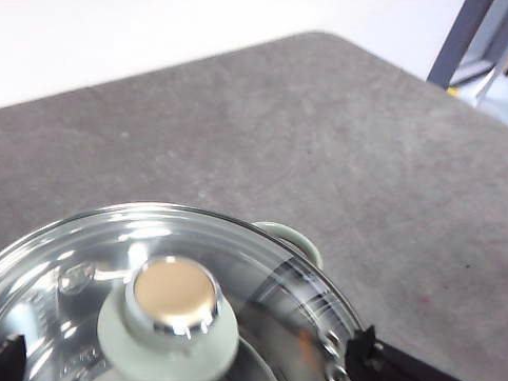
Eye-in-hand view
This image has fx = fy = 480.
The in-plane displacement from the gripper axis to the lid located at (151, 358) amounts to 1.8 cm left and 5.7 cm down.
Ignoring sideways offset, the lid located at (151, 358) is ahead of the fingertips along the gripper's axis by 8.2 cm.
